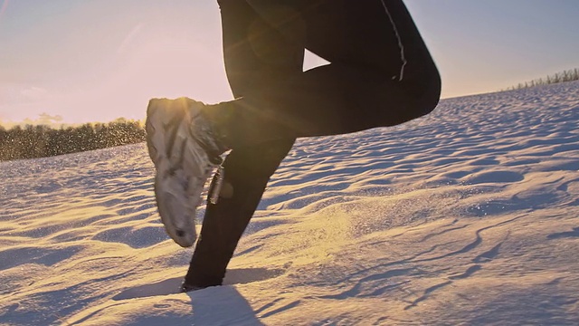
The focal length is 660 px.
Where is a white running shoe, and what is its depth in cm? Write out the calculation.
Pixel: (180, 161)
Edges: (180, 98), (184, 246)
Apparent size = √((184 − 180)² + (246 − 98)²) = 148 px
Physical size ≈ 28.0 cm
Depth = focal length × physical size / apparent size = 660 × 28.0 / 148 = 124.9 cm
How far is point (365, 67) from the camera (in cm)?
126.6
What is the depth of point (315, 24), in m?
1.236
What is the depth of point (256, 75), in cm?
147.5
